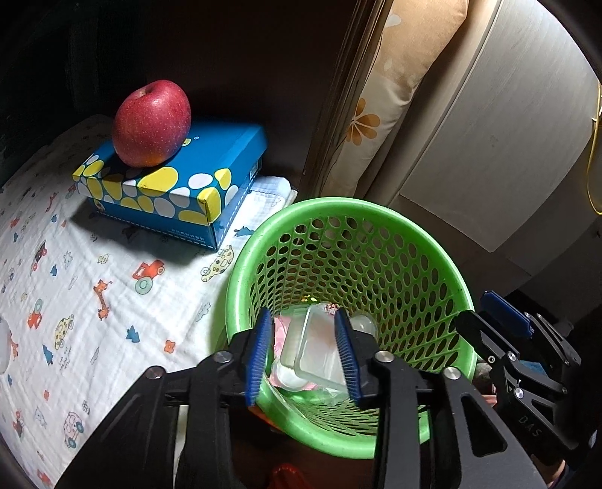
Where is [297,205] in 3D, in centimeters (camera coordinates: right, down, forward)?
(-0.3, -5.2, 23.6)

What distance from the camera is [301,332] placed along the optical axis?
0.38m

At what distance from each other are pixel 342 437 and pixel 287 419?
0.05 meters

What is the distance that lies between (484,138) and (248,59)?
1.524ft

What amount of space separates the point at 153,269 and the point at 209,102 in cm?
23.1

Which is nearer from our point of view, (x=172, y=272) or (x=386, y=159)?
(x=172, y=272)

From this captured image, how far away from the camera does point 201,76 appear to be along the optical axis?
220 millimetres

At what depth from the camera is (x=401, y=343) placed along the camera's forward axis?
1.025ft

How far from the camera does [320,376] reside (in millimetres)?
336

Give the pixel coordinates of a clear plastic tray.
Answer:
(315, 349)

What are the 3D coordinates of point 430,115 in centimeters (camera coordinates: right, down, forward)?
(30.3, -32.8, 40.4)

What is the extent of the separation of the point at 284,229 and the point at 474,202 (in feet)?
1.66

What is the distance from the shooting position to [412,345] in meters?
0.28

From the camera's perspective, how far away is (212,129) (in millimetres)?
233

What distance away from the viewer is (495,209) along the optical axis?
423mm

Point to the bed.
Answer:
(94, 286)

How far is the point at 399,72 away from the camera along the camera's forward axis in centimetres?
35.6

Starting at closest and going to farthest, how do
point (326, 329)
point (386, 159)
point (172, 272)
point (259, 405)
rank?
point (259, 405), point (172, 272), point (326, 329), point (386, 159)

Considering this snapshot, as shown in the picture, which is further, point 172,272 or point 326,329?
point 326,329
